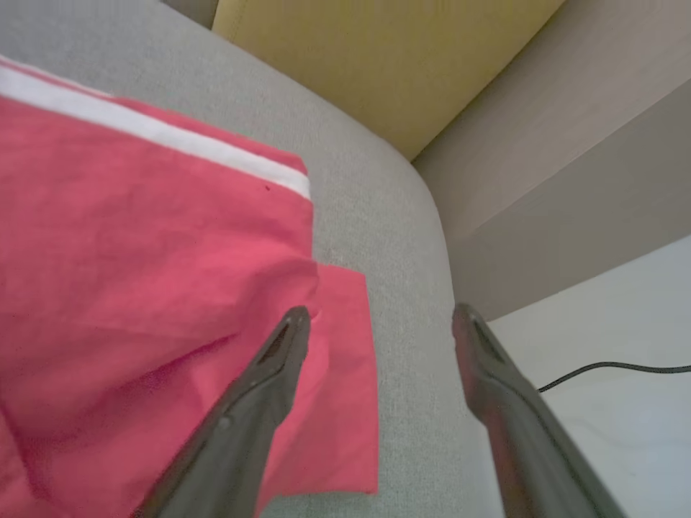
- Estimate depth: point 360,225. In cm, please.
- The camera is 32.1 centimeters from point 360,225.
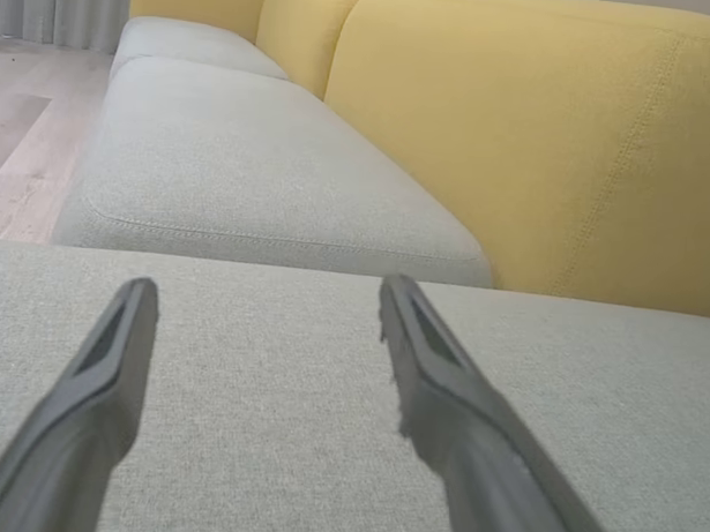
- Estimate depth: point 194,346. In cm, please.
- The camera is 34.7 centimeters from point 194,346.
